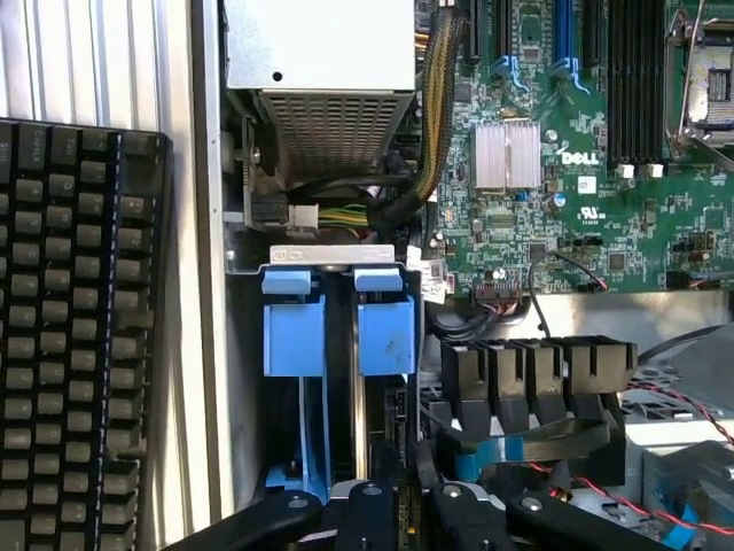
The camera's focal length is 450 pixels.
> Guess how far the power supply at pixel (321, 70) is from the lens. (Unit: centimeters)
14.9
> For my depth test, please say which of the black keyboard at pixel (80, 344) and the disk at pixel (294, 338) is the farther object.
black keyboard
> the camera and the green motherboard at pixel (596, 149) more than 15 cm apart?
yep
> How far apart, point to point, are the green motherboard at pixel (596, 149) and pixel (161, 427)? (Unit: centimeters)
36.1
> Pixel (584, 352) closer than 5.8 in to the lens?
nope
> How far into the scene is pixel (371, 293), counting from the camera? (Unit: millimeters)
168
